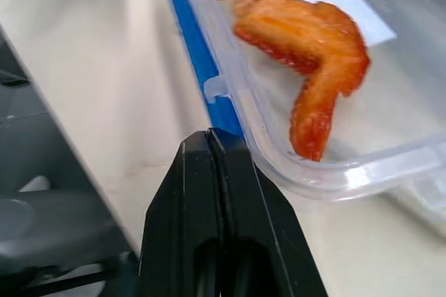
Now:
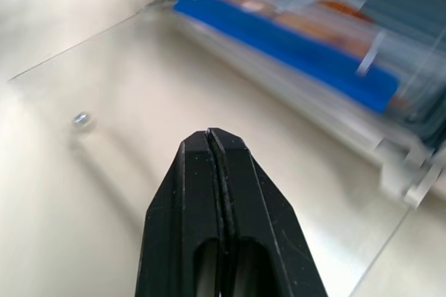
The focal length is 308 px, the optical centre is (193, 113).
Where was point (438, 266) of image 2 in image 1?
out of view
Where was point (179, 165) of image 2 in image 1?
on the gripper
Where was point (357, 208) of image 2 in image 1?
out of view
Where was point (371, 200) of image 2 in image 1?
out of view
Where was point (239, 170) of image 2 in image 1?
on the gripper
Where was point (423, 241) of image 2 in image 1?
out of view
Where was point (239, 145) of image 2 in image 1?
on the gripper
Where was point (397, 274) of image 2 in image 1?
out of view
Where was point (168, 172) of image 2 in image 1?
on the gripper
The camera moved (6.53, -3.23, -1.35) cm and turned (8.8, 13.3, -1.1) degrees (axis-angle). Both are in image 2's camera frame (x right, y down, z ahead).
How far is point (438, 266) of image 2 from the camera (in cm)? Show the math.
Same point in image 1: out of view, so can't triangulate
Depth by eye ~ 15.8 cm
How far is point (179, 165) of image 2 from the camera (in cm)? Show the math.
Same point in image 1: it moves with the camera, so can't triangulate
Depth by eye ~ 7.1 cm
